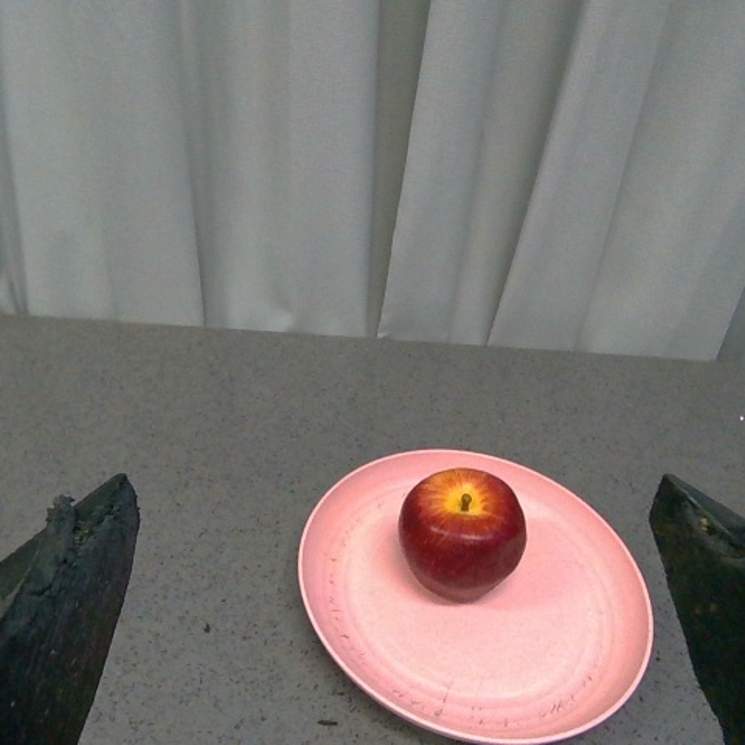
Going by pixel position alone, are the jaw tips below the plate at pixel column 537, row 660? No.
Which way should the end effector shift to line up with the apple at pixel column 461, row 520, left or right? My answer: right.
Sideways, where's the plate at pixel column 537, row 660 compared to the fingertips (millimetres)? About 115mm right, I think.
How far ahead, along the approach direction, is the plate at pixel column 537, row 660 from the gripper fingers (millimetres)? I'd say 160mm.
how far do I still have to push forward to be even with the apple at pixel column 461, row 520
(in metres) The apple at pixel column 461, row 520 is 0.20m ahead.
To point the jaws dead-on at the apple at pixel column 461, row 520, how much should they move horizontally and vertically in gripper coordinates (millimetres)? Move the gripper 69mm right and 194mm down.
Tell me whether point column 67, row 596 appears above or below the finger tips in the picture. In the picture, point column 67, row 596 is below the finger tips.
